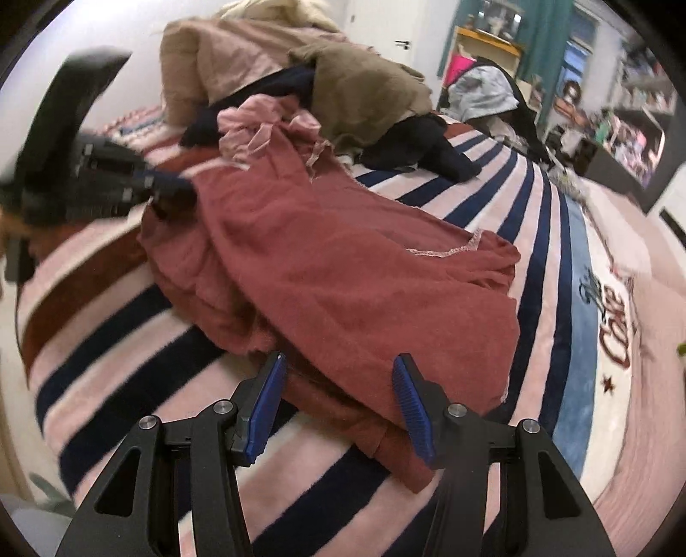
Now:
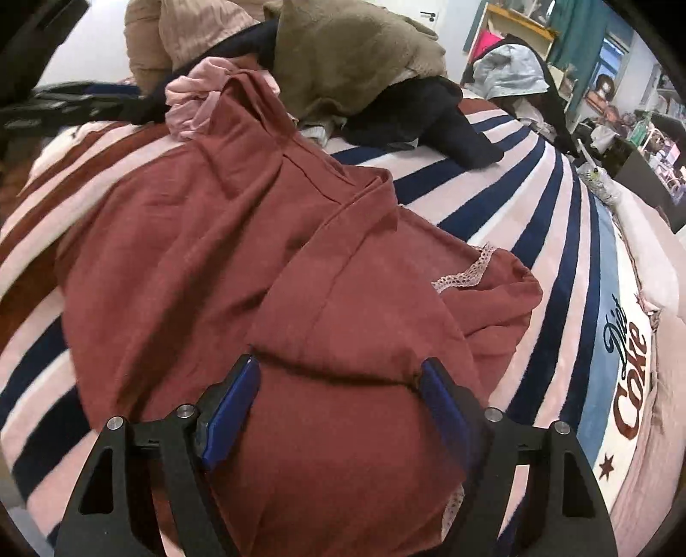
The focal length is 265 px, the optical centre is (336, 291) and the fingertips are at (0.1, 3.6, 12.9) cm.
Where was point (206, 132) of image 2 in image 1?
[257, 157]
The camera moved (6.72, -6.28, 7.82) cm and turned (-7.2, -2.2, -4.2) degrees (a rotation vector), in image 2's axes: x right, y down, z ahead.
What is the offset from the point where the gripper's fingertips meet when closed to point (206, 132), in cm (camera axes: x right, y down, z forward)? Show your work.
In image 1: (257, 157)
Lens distortion: too large to triangulate
Depth ≈ 22.2 cm
Right of the camera ≈ -14.0 cm
Down from the camera ≈ -17.1 cm
From the fingertips = (right, down, depth) − fingertips = (-14.0, -17.1, 22.2) − (0.1, 3.6, 12.9) = (-14.1, -20.7, 9.3) cm
Between the fingers? no
